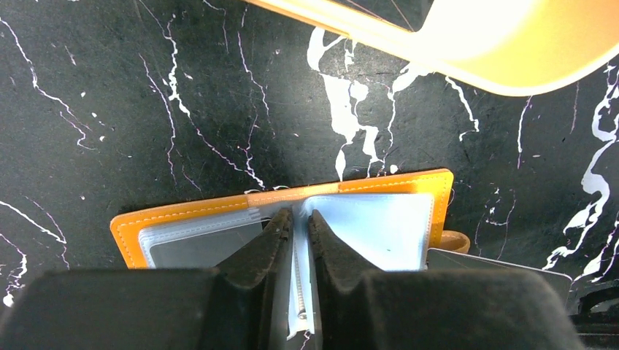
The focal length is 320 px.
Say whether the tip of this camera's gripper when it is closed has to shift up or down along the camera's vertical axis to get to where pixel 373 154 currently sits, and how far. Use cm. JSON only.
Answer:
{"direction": "up", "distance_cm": 2.8}

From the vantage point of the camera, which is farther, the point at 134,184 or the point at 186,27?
the point at 134,184

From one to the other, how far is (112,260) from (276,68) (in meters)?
0.117

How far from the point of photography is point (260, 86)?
119 mm

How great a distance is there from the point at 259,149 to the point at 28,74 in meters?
0.082

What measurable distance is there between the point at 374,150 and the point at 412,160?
2.1cm

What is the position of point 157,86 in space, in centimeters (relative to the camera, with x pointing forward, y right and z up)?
(11.2, -5.2, 3.3)

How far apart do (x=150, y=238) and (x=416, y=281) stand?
0.446 feet

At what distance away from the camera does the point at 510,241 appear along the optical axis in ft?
0.639

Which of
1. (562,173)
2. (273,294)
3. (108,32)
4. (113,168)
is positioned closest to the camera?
(273,294)

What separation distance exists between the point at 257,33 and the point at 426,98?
2.95 inches

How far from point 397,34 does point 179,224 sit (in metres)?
0.119

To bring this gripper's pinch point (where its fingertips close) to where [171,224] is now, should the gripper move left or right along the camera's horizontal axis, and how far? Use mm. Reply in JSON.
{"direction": "left", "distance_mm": 57}

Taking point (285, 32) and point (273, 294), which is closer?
point (273, 294)

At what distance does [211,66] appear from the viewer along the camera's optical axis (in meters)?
0.112

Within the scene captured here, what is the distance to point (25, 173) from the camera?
119 mm

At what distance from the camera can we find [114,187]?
0.423 feet

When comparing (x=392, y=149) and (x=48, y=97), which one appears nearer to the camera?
(x=48, y=97)

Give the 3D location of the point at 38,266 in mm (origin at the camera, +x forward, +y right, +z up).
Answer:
(142, -121, -40)

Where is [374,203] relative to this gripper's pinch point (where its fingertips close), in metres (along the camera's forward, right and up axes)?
(0.000, 0.036, 0.005)

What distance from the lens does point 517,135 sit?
15.3 centimetres

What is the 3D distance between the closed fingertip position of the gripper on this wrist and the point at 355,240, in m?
0.031

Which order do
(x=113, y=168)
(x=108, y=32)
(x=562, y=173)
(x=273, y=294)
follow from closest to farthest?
(x=273, y=294), (x=108, y=32), (x=113, y=168), (x=562, y=173)

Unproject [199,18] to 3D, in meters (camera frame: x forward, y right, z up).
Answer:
(0.104, -0.035, 0.053)

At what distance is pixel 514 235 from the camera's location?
0.192 m

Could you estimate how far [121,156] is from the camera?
123 millimetres

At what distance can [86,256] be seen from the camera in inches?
5.65
